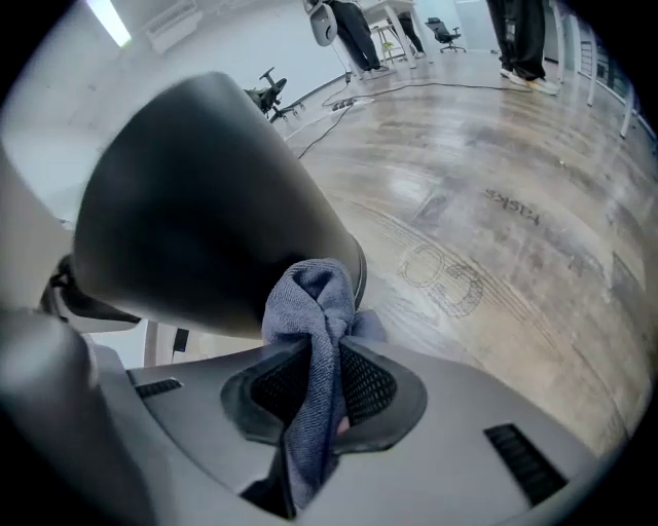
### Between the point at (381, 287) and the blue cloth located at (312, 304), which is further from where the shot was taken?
That's the point at (381, 287).

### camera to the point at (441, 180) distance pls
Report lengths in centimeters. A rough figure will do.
The depth is 23 cm.

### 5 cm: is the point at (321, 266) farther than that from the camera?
yes

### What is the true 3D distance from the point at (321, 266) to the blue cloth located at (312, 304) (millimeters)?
roughly 28 mm

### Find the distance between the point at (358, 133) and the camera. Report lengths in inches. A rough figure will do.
I'd estimate 18 in.

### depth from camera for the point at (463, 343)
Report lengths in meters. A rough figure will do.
Roughly 0.13 m.

